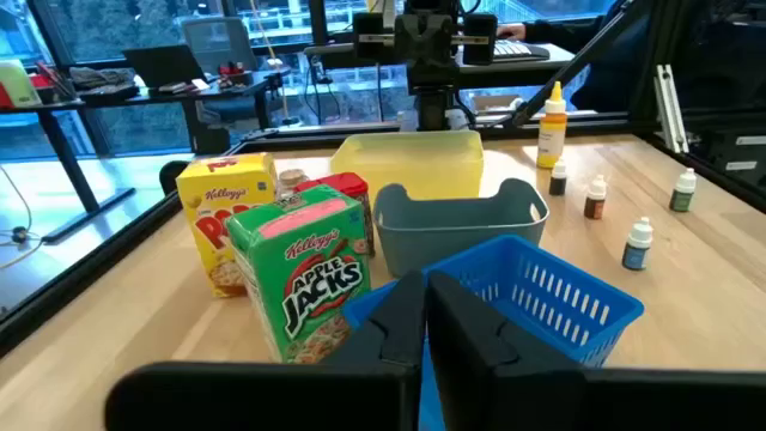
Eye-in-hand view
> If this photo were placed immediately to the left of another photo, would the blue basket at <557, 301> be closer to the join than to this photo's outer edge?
Yes
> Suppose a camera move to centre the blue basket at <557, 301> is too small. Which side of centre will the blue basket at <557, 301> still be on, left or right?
Right
